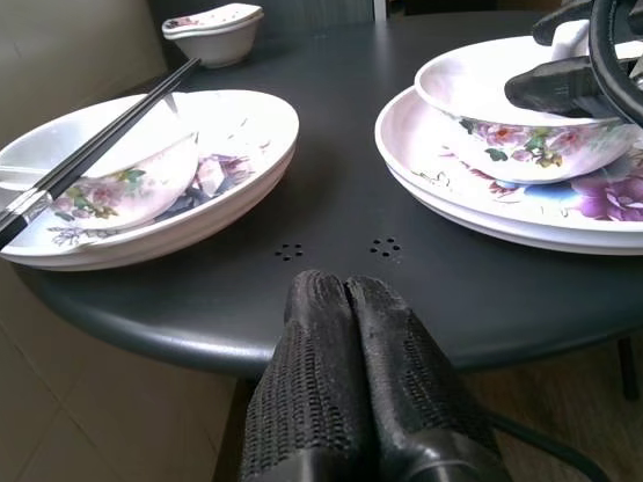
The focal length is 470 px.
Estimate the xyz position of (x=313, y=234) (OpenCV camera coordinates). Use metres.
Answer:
(-0.005, -0.003, 0.262)

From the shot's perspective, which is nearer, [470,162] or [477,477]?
[477,477]

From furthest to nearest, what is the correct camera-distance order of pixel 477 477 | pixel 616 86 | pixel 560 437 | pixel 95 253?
pixel 560 437 → pixel 95 253 → pixel 616 86 → pixel 477 477

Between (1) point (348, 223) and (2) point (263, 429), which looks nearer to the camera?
(2) point (263, 429)

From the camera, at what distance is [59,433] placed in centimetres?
46.7

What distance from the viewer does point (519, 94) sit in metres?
0.226

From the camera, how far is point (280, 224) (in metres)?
0.274

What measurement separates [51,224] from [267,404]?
240mm

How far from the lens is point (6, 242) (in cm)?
18.9

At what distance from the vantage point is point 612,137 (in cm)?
20.8

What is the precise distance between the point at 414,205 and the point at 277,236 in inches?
3.18

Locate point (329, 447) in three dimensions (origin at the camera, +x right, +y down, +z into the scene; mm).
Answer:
(1, 26, 58)

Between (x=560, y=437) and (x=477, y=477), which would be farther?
(x=560, y=437)

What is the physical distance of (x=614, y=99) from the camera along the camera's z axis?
14.4 cm

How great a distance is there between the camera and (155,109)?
320 millimetres

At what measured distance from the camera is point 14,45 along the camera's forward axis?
0.459m

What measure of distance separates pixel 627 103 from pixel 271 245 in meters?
0.175

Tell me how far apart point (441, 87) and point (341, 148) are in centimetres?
8.5

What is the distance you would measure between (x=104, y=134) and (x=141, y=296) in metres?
0.095

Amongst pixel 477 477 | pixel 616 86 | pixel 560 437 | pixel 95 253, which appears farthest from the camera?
pixel 560 437

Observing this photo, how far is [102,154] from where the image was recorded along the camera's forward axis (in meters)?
0.251

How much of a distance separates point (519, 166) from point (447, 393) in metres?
0.194

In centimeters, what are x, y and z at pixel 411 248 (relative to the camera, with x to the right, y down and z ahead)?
(4.6, 0.4, 23.9)
